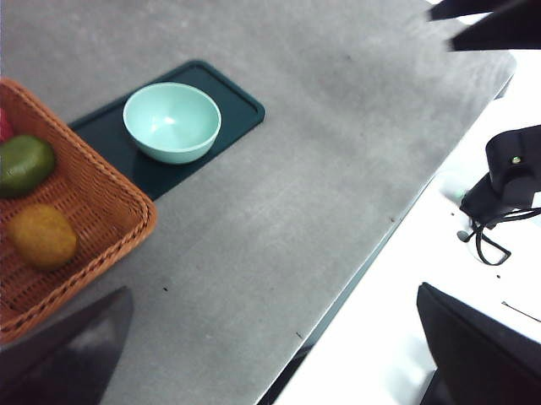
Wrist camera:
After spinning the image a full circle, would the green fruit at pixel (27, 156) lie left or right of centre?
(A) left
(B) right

(A)

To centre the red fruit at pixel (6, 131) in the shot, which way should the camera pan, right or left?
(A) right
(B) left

(B)

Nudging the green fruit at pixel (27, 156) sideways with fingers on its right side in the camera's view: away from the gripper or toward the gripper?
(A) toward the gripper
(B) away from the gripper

(B)

